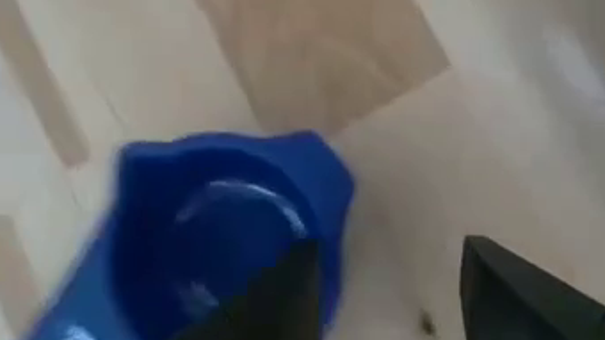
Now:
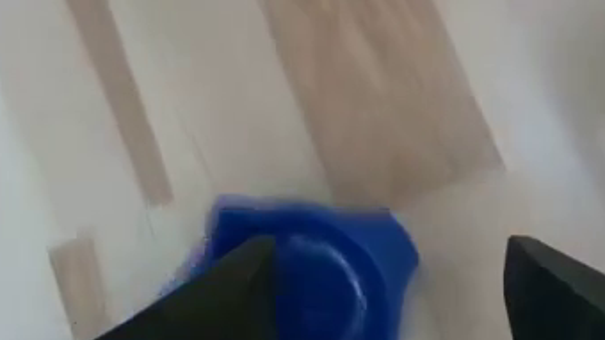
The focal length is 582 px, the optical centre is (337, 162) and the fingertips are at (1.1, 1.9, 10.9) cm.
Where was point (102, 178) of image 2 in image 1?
[11, 146]
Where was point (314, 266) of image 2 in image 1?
[239, 204]
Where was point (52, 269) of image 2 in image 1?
out of view
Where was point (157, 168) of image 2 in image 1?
[67, 125]
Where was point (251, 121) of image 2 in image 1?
[162, 56]
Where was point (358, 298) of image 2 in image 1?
[296, 228]
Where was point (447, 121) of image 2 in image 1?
[381, 23]
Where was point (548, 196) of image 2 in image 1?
[504, 97]
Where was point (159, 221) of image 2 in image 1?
[77, 182]
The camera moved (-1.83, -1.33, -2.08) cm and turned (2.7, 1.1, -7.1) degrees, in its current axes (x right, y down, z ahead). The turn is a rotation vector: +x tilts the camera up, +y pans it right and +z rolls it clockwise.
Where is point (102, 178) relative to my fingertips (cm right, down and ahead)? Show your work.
Match in image 1: (11, 146)
Lens distortion: small
Without the rotation = (11, 146) rotated by (-2.7, -1.1, 7.1) degrees = (0, 132)
Parallax in x = 0 - 102 = -102 px
Pixels from centre = 0 - 337 = -337 px
Depth = (focal length * move right - pixels from centre * move ahead) / parallax = (582 * (-1.83) - (-337) * (-2.08)) / (-102) = (-1065.06 - 700.96) / (-102) = -1766.02 / (-102) = 17.3 cm
Right of the camera = (x - centre x) * depth / focal length = (102 - 337) * 17.3 / 582 = -7.0 cm
Down from the camera = (y - centre y) * depth / focal length = (178 - 162) * 17.3 / 582 = 0.5 cm
From the fingertips = (right, down, depth) - fingertips = (-7.0, 0.5, 17.3) - (1.1, 1.9, 10.9) = (-8.1, -1.4, 6.4) cm
Between the fingers? no
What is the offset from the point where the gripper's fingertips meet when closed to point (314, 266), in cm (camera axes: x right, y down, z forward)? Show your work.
Match in image 1: (239, 204)
Lens distortion: small
Without the rotation = (239, 204) rotated by (-2.7, -1.1, 7.1) degrees = (221, 219)
Parallax in x = 221 - 314 = -93 px
Pixels from centre = 221 - 337 = -116 px
Depth = (focal length * move right - pixels from centre * move ahead) / parallax = (582 * (-1.83) - (-116) * (-2.08)) / (-93) = (-1065.06 - 241.28) / (-93) = -1306.34 / (-93) = 14.0 cm
Right of the camera = (x - centre x) * depth / focal length = (314 - 337) * 14.0 / 582 = -0.6 cm
Down from the camera = (y - centre y) * depth / focal length = (266 - 162) * 14.0 / 582 = 2.5 cm
From the fingertips = (right, down, depth) - fingertips = (-0.6, 2.5, 14.0) - (1.1, 1.9, 10.9) = (-1.7, 0.6, 3.1) cm
Between the fingers? no
